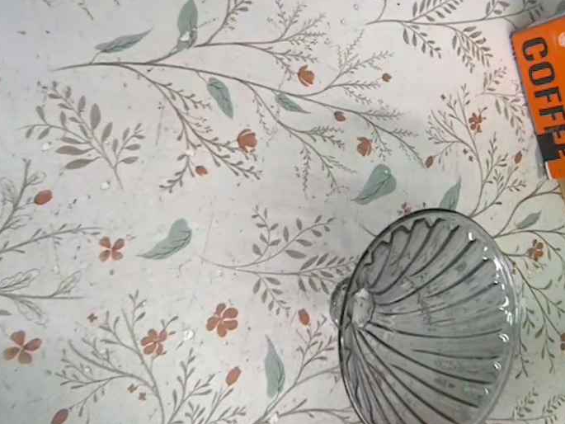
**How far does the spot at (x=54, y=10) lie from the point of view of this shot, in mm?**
Close to 286 millimetres.

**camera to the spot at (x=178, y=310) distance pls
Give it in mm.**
Its depth is about 309 millimetres.

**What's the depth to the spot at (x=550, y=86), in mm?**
Roughly 380 millimetres.

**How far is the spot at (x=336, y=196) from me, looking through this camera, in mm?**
About 344 millimetres from the camera.

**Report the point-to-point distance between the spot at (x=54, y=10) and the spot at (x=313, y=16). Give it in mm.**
roughly 141 millimetres

